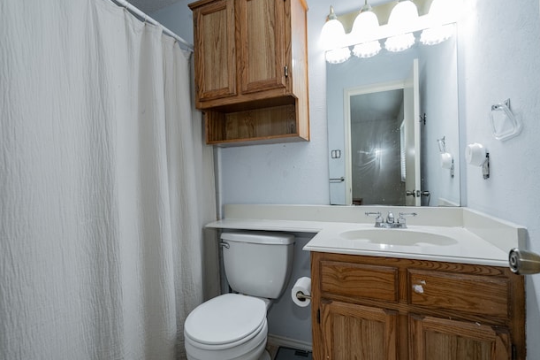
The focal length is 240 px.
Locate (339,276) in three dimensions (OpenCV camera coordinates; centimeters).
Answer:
(29, 40, 100)

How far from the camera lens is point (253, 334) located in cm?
109

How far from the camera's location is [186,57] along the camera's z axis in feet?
5.25

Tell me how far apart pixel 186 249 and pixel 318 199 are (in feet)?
2.90

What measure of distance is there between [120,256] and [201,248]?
61 cm

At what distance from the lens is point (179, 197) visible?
1.48 meters

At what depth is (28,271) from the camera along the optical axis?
852 mm

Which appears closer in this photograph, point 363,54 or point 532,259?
point 532,259

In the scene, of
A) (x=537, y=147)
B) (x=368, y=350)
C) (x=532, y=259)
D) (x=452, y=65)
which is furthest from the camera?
(x=452, y=65)

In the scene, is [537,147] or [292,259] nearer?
[537,147]

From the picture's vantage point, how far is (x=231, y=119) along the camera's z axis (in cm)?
177

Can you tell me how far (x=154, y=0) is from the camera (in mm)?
1913

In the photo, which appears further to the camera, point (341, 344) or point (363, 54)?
point (363, 54)

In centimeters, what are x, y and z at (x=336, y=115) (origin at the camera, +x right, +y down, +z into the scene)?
(42, -40, 152)

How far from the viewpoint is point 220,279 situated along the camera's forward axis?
1.80 meters

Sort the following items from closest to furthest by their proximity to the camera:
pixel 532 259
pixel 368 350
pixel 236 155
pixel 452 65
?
pixel 532 259 → pixel 368 350 → pixel 452 65 → pixel 236 155

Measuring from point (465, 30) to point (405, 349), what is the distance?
1.51 metres

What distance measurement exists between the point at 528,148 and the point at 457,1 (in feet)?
3.17

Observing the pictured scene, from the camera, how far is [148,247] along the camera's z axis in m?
1.29

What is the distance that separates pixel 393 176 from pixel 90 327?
1.64m

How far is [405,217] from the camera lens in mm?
1349

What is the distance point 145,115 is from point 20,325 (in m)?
0.98

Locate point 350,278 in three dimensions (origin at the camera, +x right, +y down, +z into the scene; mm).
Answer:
(329, 400, 986)
